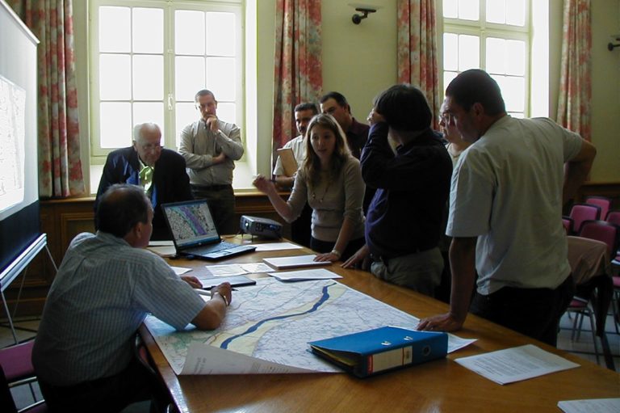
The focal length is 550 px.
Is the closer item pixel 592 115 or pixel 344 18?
pixel 344 18

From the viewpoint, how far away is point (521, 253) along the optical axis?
157 centimetres

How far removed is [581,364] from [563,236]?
46 centimetres

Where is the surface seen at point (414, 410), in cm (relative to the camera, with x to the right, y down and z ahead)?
(21, 40, 109)

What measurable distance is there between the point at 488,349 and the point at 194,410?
74 centimetres

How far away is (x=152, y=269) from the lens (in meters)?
1.62

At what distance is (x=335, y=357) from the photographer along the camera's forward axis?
129 centimetres

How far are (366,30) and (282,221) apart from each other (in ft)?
6.69

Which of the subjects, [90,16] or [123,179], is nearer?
[123,179]

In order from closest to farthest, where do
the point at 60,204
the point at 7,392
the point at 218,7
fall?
the point at 7,392 < the point at 60,204 < the point at 218,7

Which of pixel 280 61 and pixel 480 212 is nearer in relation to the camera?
pixel 480 212

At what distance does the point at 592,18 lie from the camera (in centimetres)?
643

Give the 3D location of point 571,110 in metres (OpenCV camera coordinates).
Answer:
(2.93, -1.08, 6.23)

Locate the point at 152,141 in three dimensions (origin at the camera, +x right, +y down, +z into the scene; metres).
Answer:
(-0.99, -0.41, 3.46)

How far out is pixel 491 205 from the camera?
1558 mm

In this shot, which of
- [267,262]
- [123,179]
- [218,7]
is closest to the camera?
[267,262]

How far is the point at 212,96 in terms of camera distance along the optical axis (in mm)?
4441

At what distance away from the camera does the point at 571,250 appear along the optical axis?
9.43 ft

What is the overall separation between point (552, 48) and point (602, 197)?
1782 mm

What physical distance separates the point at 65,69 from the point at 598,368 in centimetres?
423

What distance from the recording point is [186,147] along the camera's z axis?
448cm

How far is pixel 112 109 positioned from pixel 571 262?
392 cm

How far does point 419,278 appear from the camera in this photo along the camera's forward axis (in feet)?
6.66
